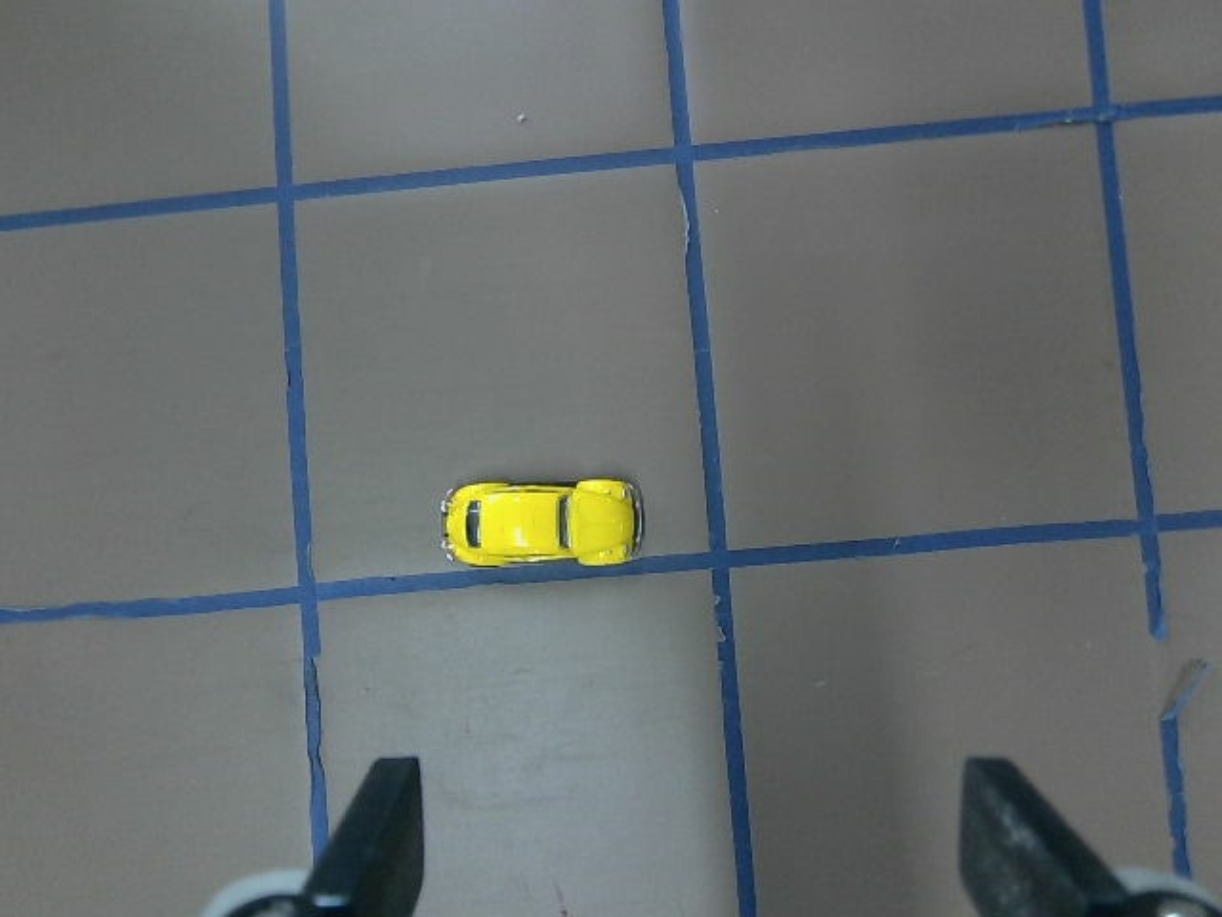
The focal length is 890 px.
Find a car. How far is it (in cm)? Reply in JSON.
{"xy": [499, 524], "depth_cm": 47.6}
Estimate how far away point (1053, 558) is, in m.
0.500
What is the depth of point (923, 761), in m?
0.498
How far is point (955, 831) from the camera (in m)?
0.495
